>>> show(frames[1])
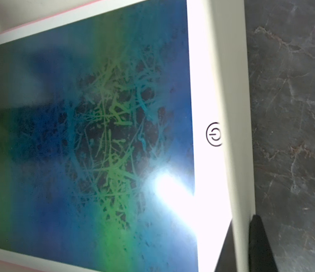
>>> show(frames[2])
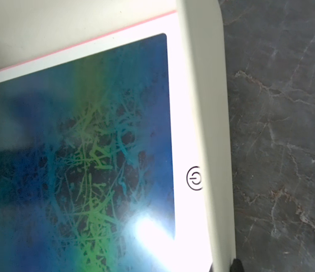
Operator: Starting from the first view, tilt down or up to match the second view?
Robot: up
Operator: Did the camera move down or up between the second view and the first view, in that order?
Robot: down
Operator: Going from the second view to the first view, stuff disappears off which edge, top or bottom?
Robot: top
